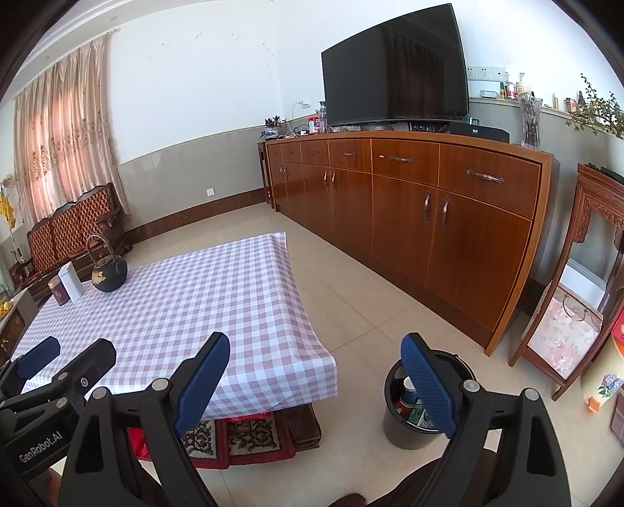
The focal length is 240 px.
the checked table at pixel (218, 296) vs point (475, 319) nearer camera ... the checked table at pixel (218, 296)
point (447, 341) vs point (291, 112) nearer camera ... point (447, 341)
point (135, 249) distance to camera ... 2.2 m
